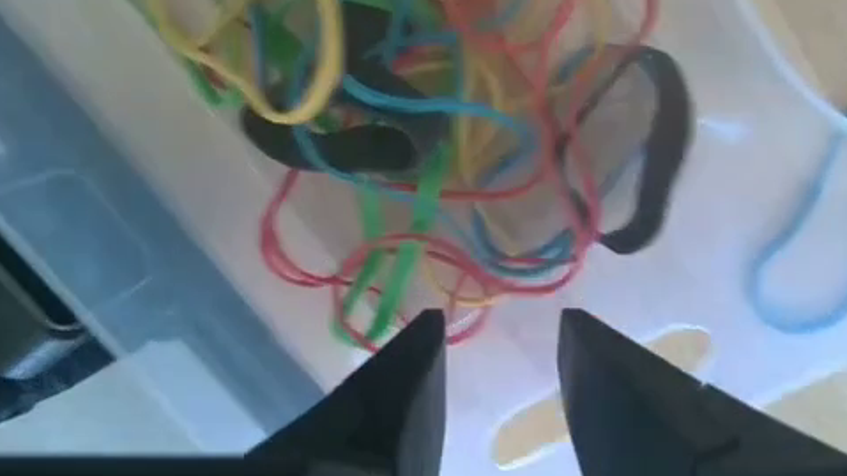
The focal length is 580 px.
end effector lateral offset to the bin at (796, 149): Right 9.1 centimeters
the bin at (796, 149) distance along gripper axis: 6.7 centimeters
